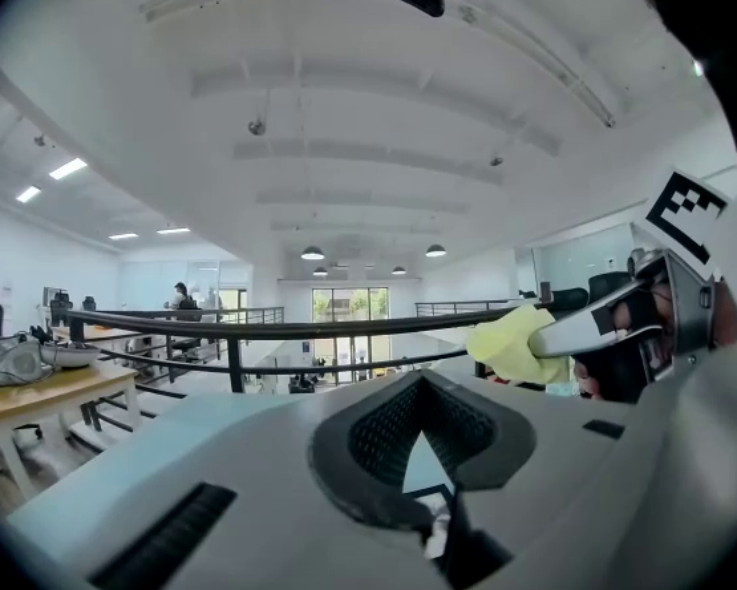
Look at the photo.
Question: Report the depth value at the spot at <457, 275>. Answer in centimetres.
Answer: About 574.9 centimetres

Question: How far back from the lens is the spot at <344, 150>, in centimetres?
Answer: About 314.6 centimetres

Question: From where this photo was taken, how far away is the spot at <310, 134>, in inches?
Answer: About 106.4 inches

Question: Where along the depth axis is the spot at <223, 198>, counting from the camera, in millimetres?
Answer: About 3259 millimetres

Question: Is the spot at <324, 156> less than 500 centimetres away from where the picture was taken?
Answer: Yep

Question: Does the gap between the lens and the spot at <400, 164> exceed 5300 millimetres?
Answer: Nope

